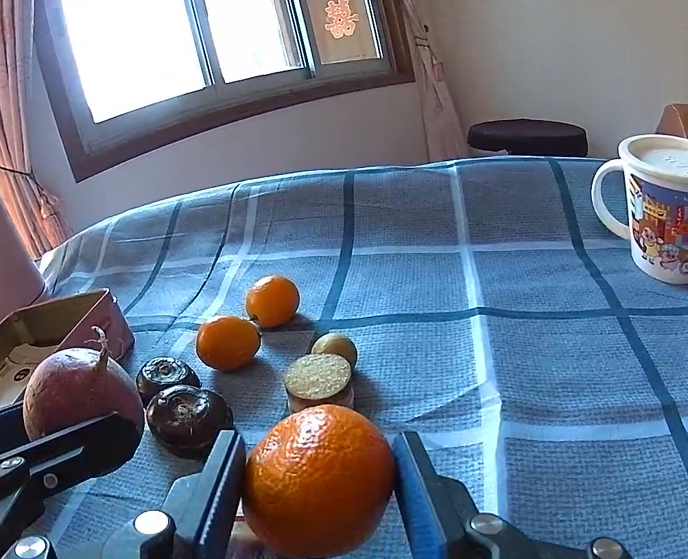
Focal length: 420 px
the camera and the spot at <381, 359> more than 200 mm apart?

yep

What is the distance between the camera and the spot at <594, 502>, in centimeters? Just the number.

13.4

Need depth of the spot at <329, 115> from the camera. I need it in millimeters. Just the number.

1801

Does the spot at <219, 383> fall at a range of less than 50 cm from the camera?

yep

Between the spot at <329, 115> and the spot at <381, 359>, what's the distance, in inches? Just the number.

68.7

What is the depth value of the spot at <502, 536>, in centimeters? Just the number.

6.8

